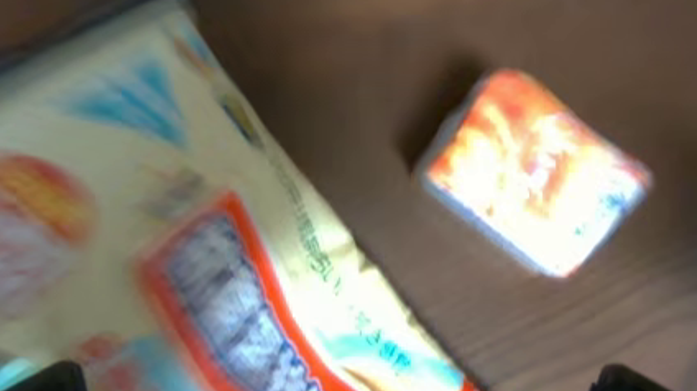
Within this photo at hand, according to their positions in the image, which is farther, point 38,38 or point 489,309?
point 489,309

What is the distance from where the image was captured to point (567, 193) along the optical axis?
0.671 ft

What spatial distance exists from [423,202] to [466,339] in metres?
0.06

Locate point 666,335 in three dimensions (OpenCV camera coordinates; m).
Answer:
(0.146, 0.065, 0.246)

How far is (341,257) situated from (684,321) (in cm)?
17.0

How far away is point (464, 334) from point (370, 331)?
0.04m

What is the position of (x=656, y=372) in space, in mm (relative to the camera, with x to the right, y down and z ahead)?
(141, 81, 244)

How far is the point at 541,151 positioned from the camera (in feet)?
0.66

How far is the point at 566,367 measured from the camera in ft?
0.76

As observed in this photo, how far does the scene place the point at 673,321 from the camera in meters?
0.25

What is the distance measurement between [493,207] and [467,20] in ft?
0.27

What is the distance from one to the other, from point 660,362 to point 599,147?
0.11 m

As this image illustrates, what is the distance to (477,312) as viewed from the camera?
221mm

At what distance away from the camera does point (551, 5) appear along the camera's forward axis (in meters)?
0.24

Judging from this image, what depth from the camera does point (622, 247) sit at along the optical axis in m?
0.24

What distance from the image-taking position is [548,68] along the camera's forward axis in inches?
9.36

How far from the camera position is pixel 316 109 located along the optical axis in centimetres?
20.9

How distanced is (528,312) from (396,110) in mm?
102

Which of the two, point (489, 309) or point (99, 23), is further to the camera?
point (489, 309)

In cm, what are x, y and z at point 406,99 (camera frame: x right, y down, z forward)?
(2.4, -3.9, 21.9)

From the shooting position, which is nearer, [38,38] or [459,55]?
[38,38]
